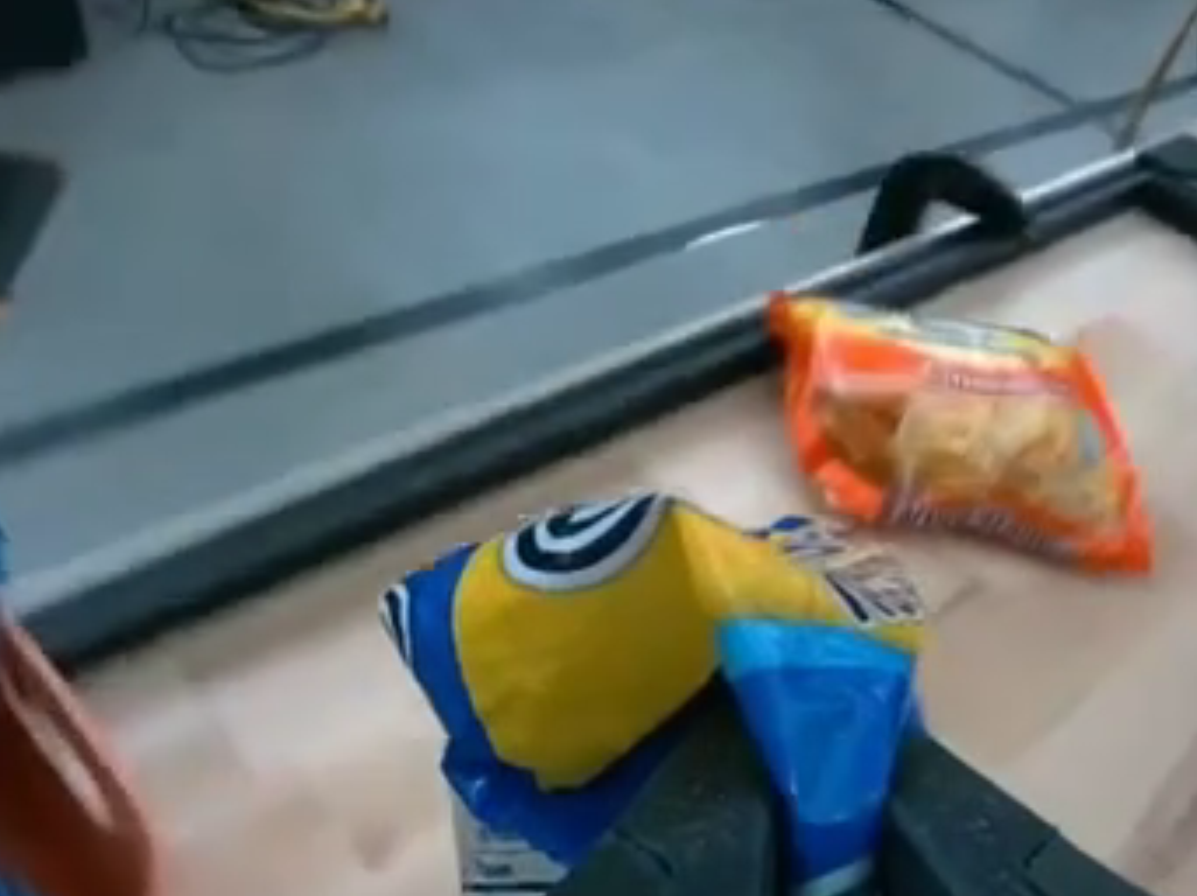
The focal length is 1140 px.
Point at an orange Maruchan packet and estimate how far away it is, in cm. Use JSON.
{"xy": [953, 435], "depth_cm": 40.6}
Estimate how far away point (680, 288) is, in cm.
202.0
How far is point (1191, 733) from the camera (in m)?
0.372
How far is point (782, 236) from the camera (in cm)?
220.6
